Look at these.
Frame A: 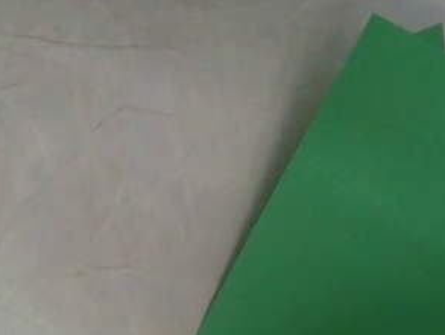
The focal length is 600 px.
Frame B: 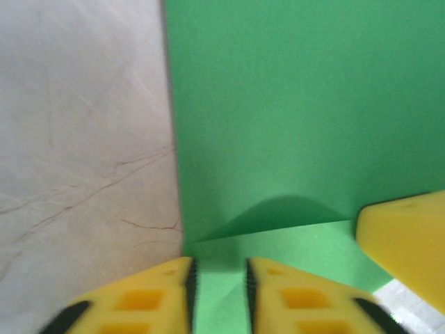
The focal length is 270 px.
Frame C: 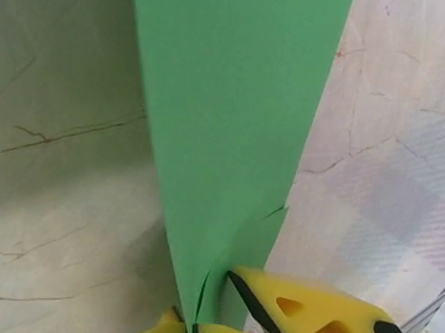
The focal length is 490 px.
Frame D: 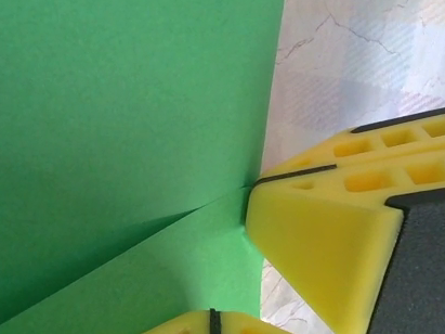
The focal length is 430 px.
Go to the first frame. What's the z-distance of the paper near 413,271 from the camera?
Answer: around 177mm
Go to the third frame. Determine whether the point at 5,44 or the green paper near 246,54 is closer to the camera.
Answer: the point at 5,44
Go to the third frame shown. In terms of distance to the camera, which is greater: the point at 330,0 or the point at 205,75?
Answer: the point at 330,0
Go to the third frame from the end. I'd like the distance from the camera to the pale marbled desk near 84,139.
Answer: around 67mm
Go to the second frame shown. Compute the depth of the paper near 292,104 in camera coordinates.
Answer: around 88mm
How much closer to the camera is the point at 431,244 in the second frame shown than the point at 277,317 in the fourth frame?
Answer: 90mm
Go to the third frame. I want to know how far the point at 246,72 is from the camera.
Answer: around 120mm
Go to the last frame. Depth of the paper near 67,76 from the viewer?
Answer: around 61mm
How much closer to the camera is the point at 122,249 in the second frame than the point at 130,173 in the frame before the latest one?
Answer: 35mm
